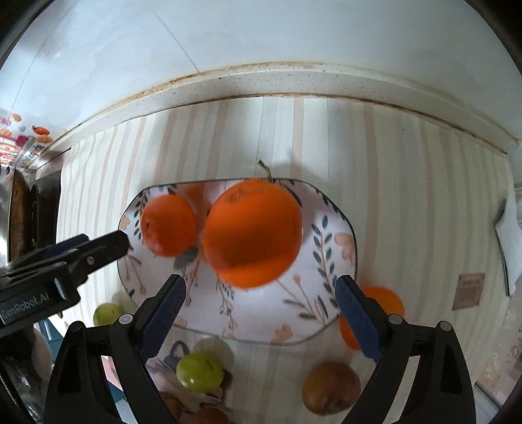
the large orange at (253, 236) real width ... 7cm
lens-to-large orange at (253, 236) distance ... 13cm
